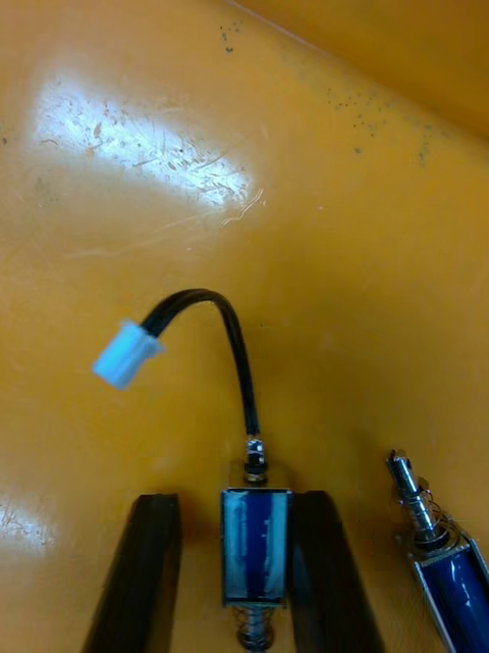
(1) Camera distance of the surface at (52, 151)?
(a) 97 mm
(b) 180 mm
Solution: a
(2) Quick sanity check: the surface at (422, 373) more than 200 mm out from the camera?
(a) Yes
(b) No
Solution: b
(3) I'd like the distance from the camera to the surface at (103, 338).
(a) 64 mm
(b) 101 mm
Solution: b
